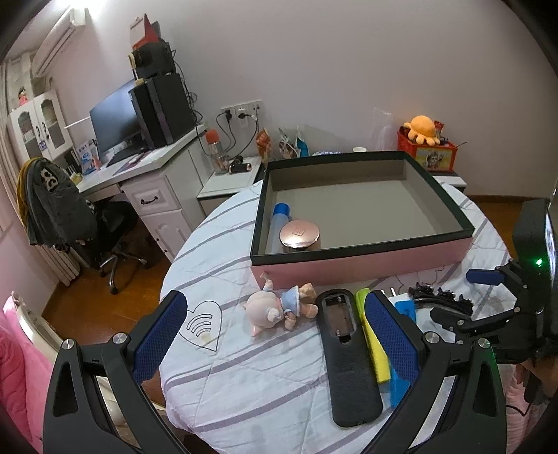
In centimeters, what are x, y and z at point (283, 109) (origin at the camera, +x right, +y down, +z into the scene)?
(5.5, -67.3, 106.7)

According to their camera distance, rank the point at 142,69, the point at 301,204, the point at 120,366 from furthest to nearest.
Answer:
1. the point at 142,69
2. the point at 301,204
3. the point at 120,366

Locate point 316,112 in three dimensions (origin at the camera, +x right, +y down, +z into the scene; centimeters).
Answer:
(23.9, -64.9, 105.4)

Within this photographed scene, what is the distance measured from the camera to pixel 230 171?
3.775 ft

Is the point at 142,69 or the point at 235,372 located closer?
the point at 235,372

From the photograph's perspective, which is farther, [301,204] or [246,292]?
[301,204]

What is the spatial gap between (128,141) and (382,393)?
168.0cm

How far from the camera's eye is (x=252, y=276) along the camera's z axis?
0.273 m

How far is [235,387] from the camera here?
168 millimetres

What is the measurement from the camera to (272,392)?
160mm

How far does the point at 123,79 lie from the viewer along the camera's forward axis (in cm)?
91.8

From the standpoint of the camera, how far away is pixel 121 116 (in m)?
0.967

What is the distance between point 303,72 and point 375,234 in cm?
104.9

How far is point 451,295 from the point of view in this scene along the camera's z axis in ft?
0.576

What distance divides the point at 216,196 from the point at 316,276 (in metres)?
0.905

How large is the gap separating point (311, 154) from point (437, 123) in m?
0.850

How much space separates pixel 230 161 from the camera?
1224 mm

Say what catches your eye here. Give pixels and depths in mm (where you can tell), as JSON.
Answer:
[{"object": "jacket", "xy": [52, 206]}, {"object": "round rose-gold jar", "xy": [299, 235], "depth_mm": 238}, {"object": "white desk", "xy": [150, 182], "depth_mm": 829}, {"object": "red box", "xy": [431, 154], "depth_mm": 864}, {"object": "blue-capped tube", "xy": [281, 218]}, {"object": "black remote", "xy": [345, 356], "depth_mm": 167}]
